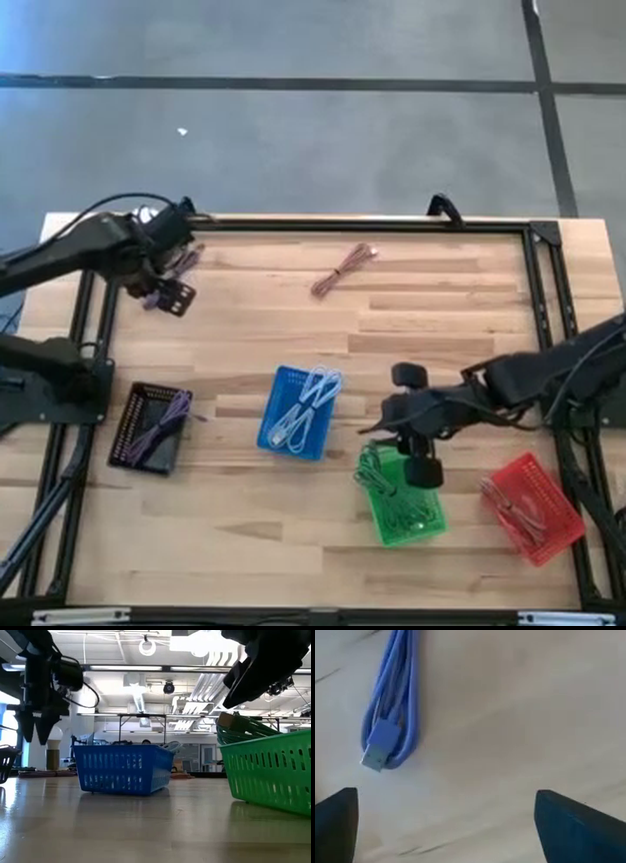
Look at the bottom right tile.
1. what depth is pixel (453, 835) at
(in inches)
8.3 in
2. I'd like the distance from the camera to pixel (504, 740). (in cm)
19.9 cm
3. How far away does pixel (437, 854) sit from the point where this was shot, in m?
0.213 m
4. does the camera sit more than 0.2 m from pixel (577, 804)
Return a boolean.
false
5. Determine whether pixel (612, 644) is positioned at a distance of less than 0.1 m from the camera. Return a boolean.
false
